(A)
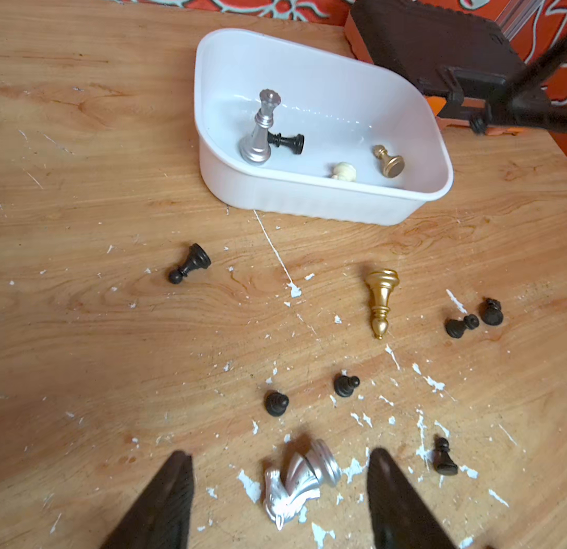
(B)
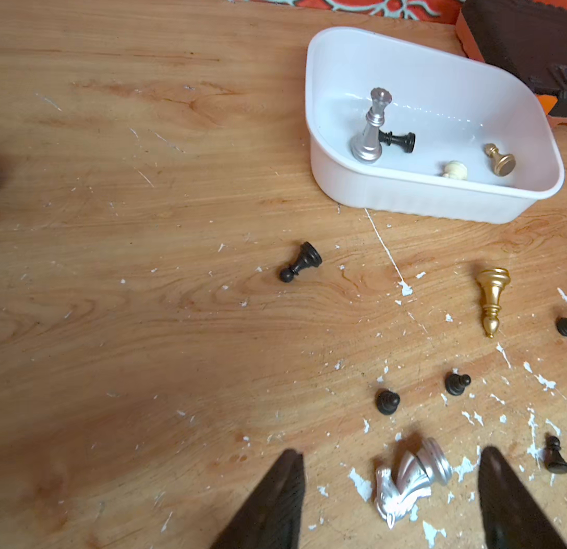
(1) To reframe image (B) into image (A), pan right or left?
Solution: right
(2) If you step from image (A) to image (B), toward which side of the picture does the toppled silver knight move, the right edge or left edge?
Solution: right edge
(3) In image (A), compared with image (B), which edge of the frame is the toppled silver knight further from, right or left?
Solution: right
